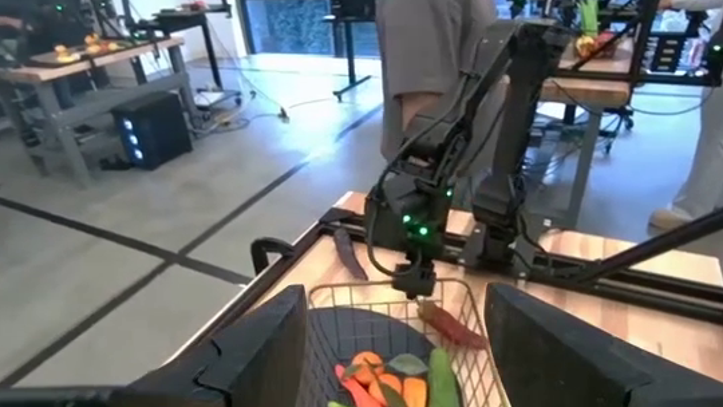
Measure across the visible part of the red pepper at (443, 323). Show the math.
True size ≈ 11.4 cm
Opposite edges: (419, 306), (481, 349)
Size in pixels = √((481 - 419)² + (349 - 306)²) = 75 px
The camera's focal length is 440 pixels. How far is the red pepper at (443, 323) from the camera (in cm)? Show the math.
Distance from the camera = focal length × true size / size in pixels = 440 × 11.4 / 75 = 66.9 cm
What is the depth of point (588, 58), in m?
2.044
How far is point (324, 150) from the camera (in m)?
3.542
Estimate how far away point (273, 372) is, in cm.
7.8
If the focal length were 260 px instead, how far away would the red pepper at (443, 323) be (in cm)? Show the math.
Distance from the camera = focal length × true size / size in pixels = 260 × 11.4 / 75 = 39.5 cm
